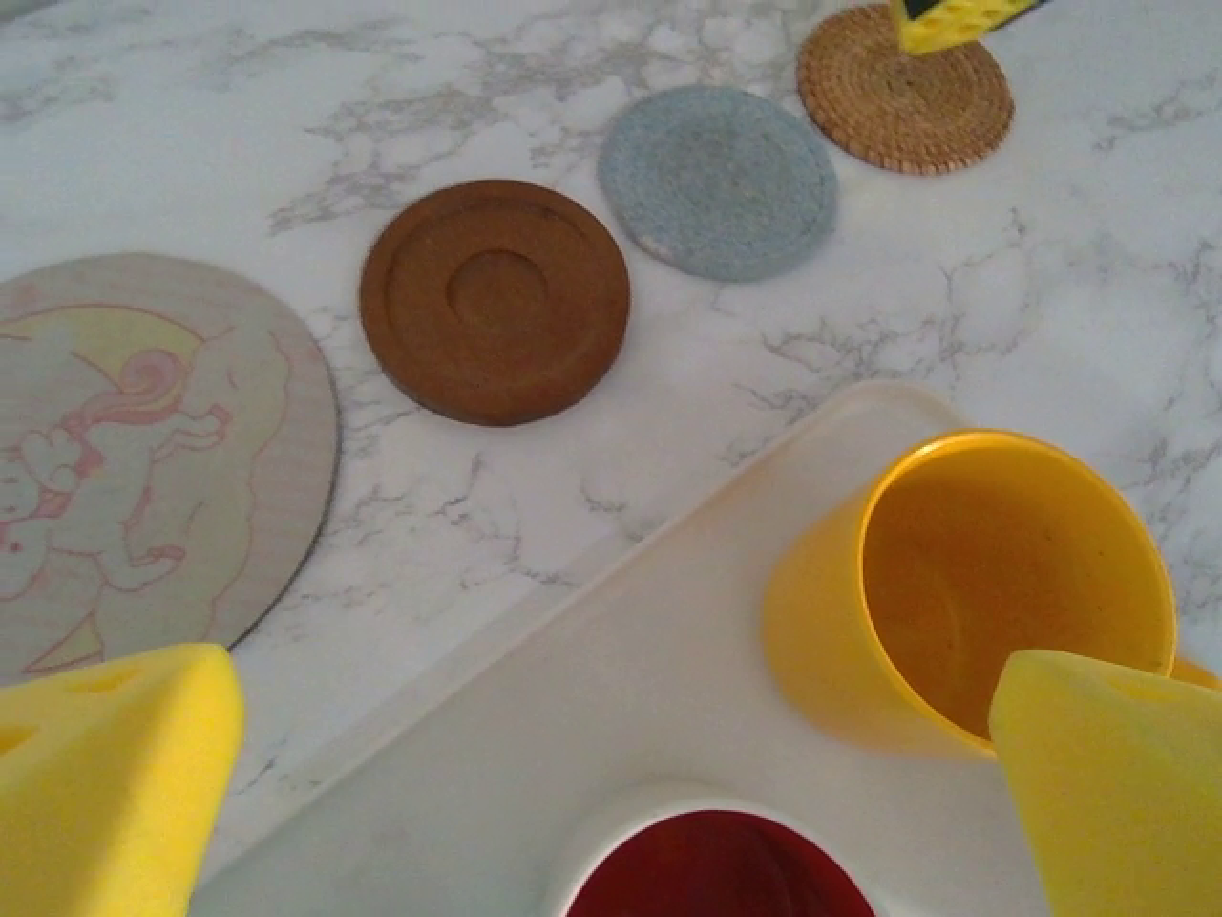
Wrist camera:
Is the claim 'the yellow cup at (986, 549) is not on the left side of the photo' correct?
yes
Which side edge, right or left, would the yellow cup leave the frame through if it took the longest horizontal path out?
left
